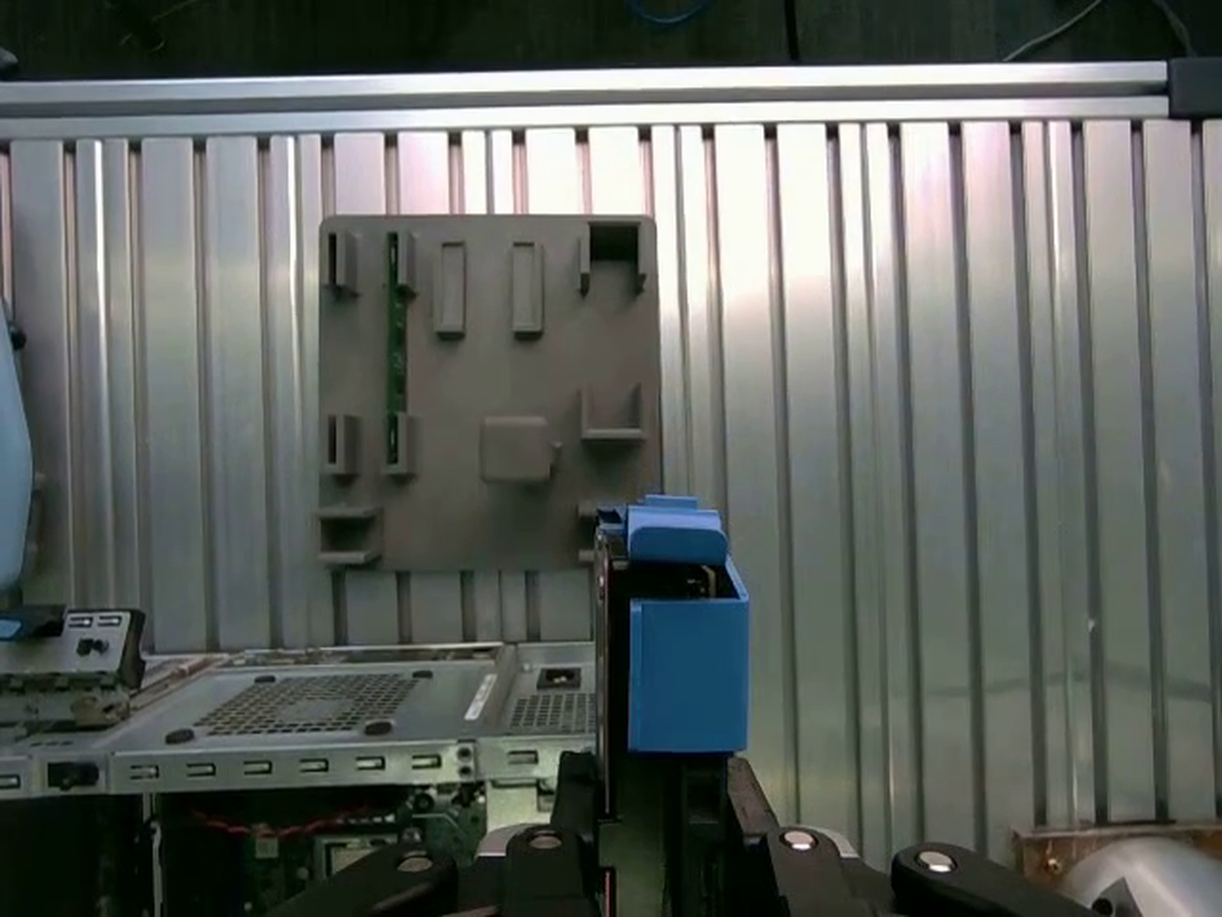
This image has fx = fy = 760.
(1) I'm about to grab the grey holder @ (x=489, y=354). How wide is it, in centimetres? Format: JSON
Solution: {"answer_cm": 20.3}
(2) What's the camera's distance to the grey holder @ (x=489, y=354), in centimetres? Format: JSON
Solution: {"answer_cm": 45.4}
